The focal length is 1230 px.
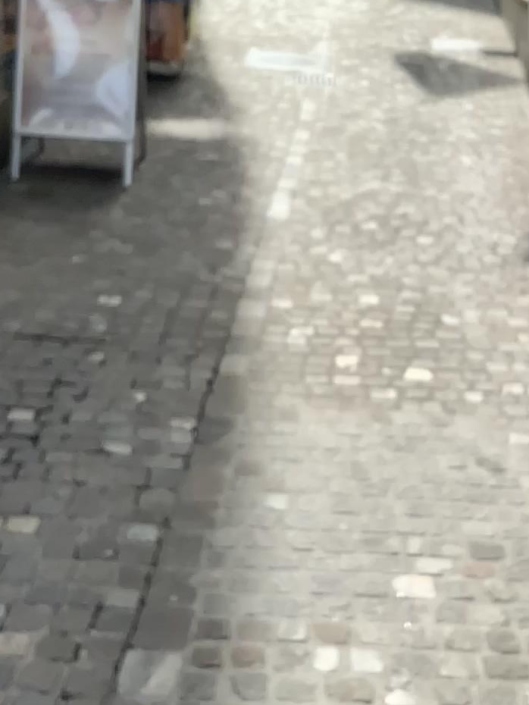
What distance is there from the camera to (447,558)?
3.20 metres

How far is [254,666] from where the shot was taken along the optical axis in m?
2.74

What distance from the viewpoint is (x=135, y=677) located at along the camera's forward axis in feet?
8.84

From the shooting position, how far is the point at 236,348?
14.9ft

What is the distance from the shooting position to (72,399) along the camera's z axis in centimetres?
405

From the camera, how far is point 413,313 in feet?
15.8

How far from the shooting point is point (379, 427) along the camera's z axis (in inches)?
154

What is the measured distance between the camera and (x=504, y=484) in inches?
141

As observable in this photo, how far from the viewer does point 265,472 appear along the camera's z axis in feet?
11.9
